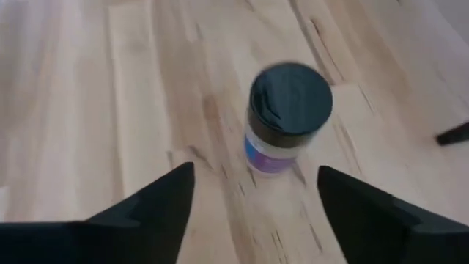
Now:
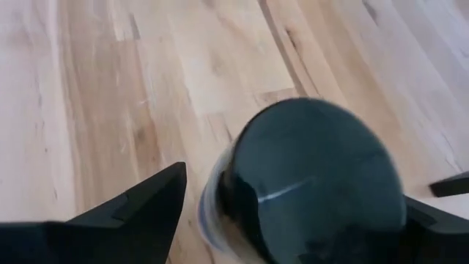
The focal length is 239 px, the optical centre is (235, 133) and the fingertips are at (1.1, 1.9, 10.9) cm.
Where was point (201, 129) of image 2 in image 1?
[242, 93]
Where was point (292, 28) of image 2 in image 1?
[316, 17]
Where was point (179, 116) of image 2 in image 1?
[228, 87]
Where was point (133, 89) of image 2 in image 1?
[200, 72]
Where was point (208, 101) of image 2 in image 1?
[248, 76]
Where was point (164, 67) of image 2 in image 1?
[218, 56]
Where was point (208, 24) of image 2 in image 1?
[250, 23]
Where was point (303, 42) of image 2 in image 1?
[324, 26]
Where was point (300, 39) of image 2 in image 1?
[321, 24]
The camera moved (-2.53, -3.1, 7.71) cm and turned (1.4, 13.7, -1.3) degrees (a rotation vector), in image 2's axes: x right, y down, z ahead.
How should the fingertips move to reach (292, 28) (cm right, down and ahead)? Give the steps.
In image 1: (316, 17)
Lens distortion: small
With the camera's turn undone = (316, 17) rotated by (-1.4, -13.7, 1.3) degrees = (258, 31)
Parallax in x = 258 - 292 = -34 px
Pixels from centre = 258 - 235 = 23 px
Depth = (focal length * move right - pixels from centre * move ahead) / parallax = (239 * (-2.53) - 23 * 7.71) / (-34) = (-604.67 - 177.33) / (-34) = -782 / (-34) = 23.0 cm
Right of the camera = (x - centre x) * depth / focal length = (292 - 235) * 23.0 / 239 = 5.5 cm
Down from the camera = (y - centre y) * depth / focal length = (28 - 133) * 23.0 / 239 = -10.1 cm
Offset = (right, down, depth) - fingertips = (5.5, -10.1, 23.0) - (1.1, 1.9, 10.9) = (4.4, -12.0, 12.1) cm
Is that point where the fingertips would close? no
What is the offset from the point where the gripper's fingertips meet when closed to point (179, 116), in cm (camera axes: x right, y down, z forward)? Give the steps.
In image 1: (228, 87)
Lens distortion: small
With the camera's turn undone = (228, 87) rotated by (-1.4, -13.7, 1.3) degrees = (170, 91)
Parallax in y = 91 - 116 = -25 px
Pixels from centre = 91 - 133 = -42 px
Depth = (focal length * move down - pixels from centre * move ahead) / parallax = (239 * (-3.1) - (-42) * 7.71) / (-25) = (-740.9 - (-323.82)) / (-25) = -417.08 / (-25) = 16.7 cm
Right of the camera = (x - centre x) * depth / focal length = (179 - 235) * 16.7 / 239 = -3.9 cm
Down from the camera = (y - centre y) * depth / focal length = (116 - 133) * 16.7 / 239 = -1.2 cm
Offset = (right, down, depth) - fingertips = (-3.9, -1.2, 16.7) - (1.1, 1.9, 10.9) = (-5.0, -3.1, 5.8) cm
Is that point where the fingertips would close? no
